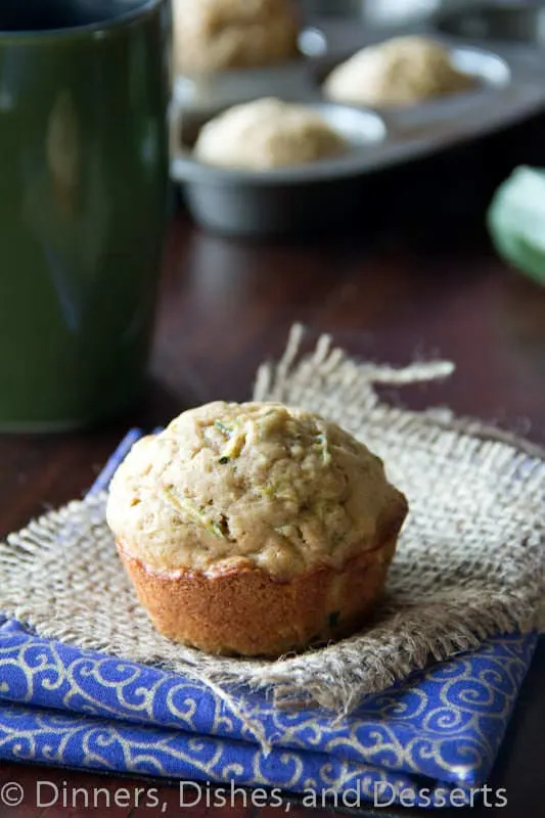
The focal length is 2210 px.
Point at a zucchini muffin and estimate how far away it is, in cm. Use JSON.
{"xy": [255, 529], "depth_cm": 50.8}
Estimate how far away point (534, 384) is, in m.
0.659
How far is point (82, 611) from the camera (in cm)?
52.9
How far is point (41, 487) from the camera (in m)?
0.601
